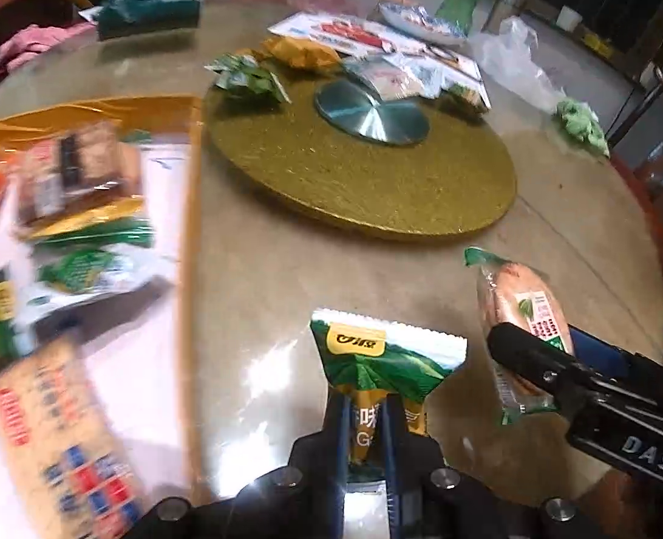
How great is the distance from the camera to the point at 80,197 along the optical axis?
0.508 ft

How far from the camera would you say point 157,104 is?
21.6cm

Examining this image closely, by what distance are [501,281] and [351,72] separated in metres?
0.298

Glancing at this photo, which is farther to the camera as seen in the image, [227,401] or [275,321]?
[275,321]

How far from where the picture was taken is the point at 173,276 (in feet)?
0.577

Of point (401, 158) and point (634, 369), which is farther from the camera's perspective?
point (401, 158)

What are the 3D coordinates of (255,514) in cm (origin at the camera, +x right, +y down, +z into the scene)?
(-1.7, 4.9, 6.2)

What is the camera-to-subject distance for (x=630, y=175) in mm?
554

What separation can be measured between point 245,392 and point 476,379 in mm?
146

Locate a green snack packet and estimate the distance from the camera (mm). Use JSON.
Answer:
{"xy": [385, 361], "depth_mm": 113}

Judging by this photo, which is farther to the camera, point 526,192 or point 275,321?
point 526,192

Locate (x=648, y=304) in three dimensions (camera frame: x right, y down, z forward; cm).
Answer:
(37.6, 2.9, 32.7)

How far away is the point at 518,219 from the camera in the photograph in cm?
33.6

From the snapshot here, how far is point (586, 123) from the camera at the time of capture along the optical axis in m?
0.485

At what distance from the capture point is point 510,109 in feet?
1.655

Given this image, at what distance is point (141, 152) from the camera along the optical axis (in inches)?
8.88

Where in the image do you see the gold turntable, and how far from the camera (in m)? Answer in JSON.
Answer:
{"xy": [367, 180], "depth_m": 0.284}

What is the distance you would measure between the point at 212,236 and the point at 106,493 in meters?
0.175

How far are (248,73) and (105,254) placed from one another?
205mm
